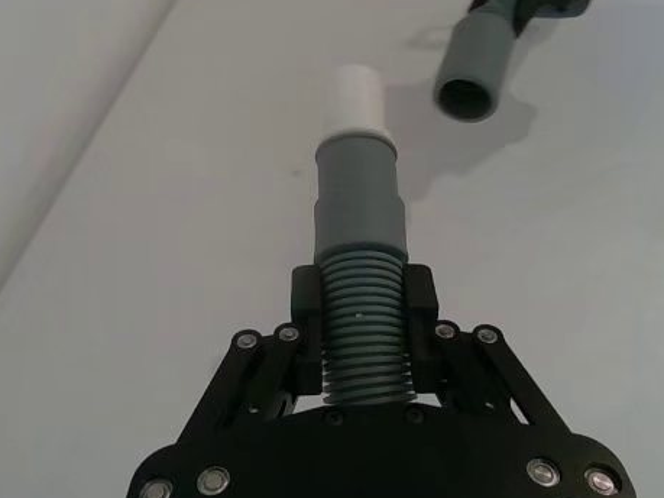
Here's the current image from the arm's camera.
- Point to the ribbing, then give the depth in cm.
- (363, 327), 15 cm
- How far is the spot at (585, 345) from where the picture was taken, in cm? No need to be exact.
- 26 cm.
